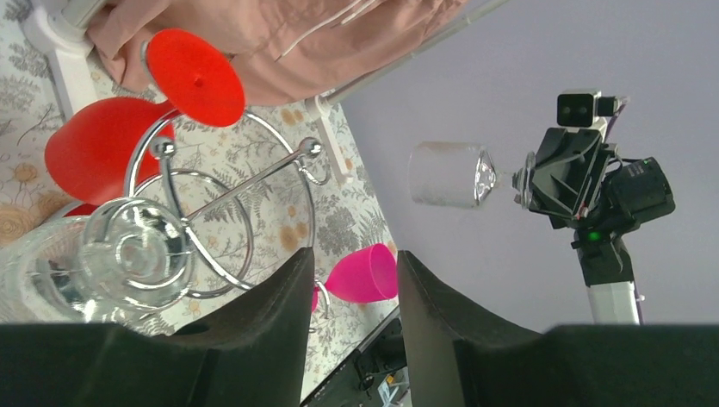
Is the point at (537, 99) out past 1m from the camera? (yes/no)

No.

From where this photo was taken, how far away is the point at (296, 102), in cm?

80.3cm.

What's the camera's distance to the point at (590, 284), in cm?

49.1cm.

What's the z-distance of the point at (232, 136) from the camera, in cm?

61.3cm.

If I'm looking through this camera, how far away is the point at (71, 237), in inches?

7.1in.

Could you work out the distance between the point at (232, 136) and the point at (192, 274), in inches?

18.3in.

